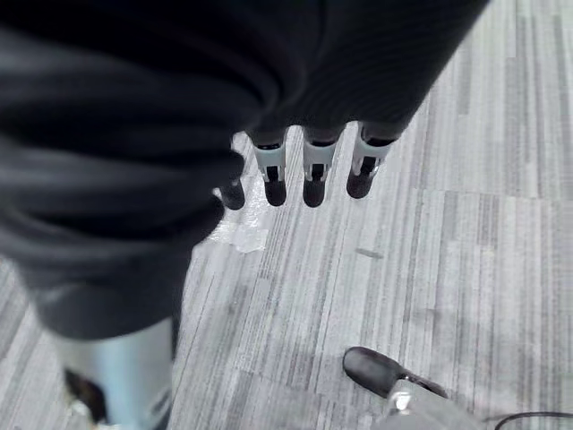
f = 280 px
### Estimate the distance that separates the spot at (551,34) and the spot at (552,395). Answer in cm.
75.7 centimeters

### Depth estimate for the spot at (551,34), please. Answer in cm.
62.2 centimeters

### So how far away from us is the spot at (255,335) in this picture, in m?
0.624 meters

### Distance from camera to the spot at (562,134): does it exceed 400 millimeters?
yes

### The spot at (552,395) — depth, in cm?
46.4 centimeters

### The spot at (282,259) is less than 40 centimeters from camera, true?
no

